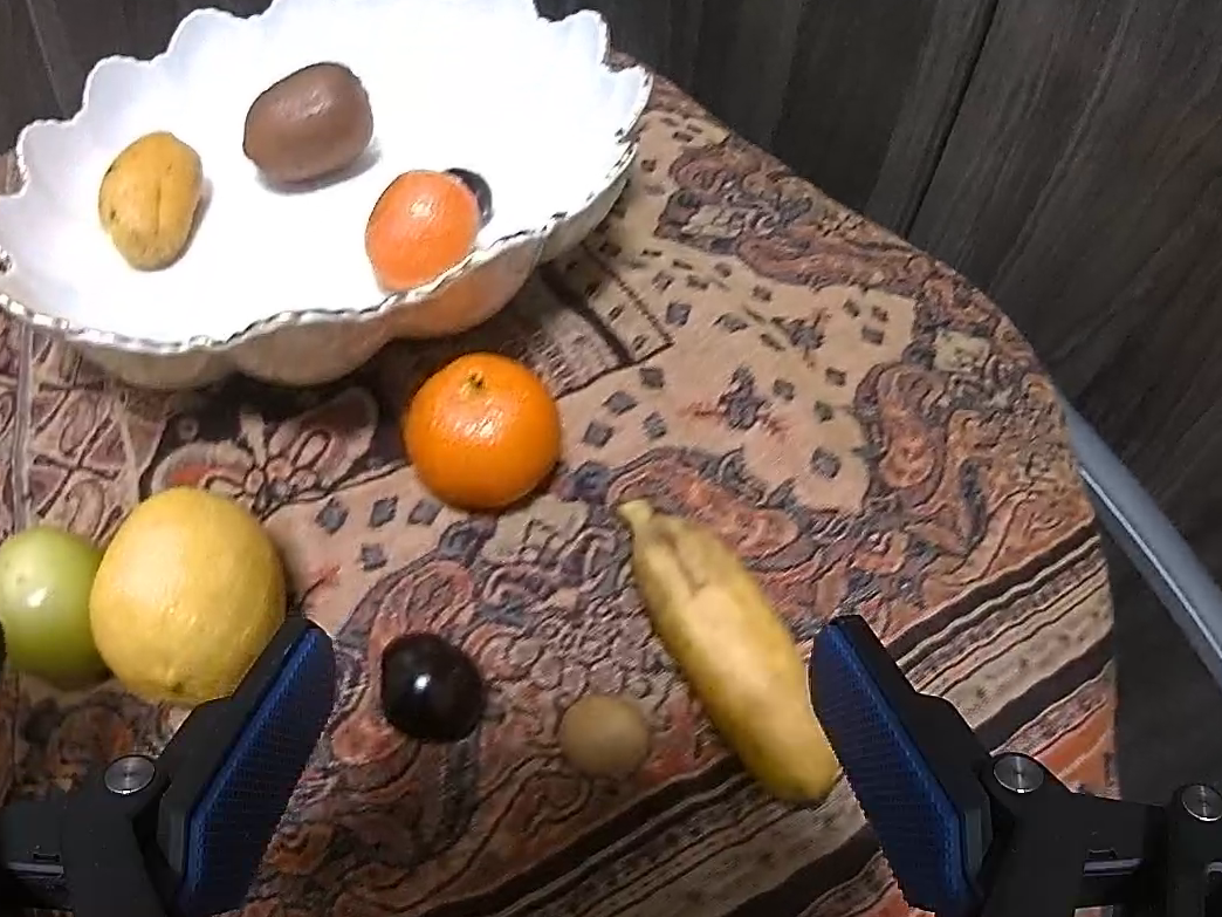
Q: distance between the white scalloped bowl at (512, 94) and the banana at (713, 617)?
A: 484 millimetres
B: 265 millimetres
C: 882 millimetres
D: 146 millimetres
B

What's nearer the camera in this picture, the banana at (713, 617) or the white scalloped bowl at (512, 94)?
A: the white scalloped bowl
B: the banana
B

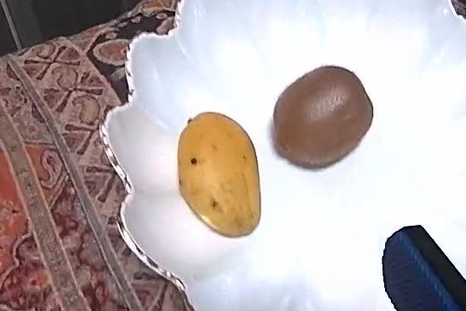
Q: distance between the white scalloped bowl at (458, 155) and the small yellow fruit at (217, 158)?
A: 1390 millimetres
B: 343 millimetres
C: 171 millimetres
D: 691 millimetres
C

